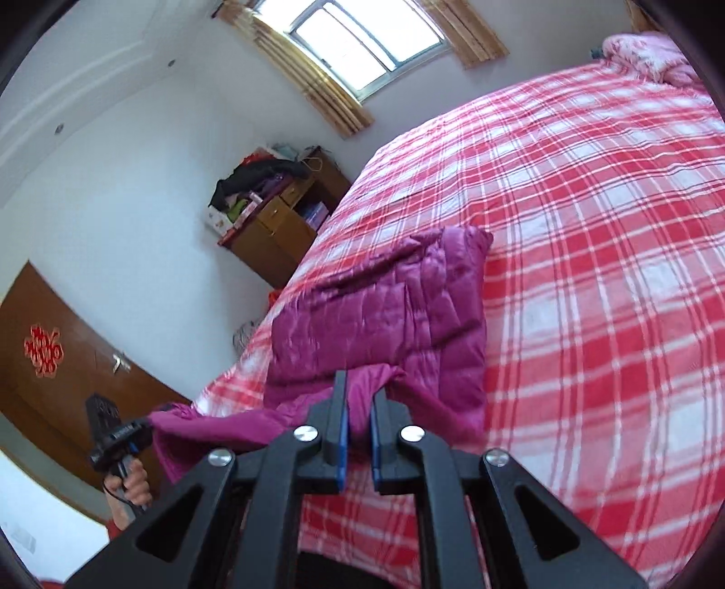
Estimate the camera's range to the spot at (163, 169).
1.68 m.
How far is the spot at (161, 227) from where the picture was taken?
1.69 m.
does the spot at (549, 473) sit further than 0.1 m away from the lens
Yes.
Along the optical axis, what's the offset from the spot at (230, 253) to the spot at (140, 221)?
-0.53 m.
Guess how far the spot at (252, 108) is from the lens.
2.01 m.
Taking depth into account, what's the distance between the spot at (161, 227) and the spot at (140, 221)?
0.19 m.
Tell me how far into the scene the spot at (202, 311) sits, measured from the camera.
1.90 m.
